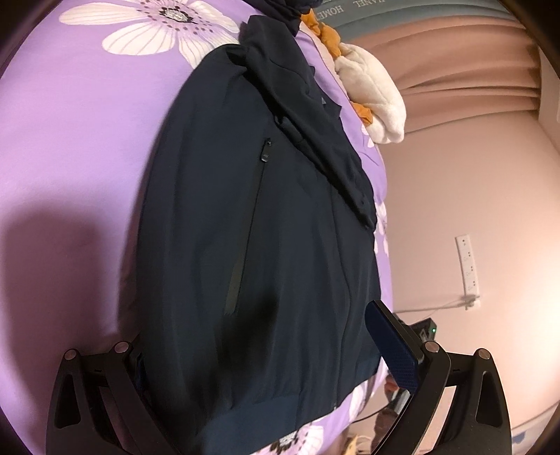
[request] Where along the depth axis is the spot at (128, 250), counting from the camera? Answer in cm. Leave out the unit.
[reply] 8.7
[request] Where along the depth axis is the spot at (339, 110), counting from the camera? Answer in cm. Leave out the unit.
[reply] 48.9
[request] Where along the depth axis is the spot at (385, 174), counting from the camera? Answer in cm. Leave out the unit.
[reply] 82.0
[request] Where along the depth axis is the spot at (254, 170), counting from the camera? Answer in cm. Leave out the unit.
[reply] 17.0
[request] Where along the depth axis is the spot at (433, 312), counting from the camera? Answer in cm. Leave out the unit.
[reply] 83.0
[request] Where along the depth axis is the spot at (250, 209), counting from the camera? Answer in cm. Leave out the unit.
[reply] 15.6
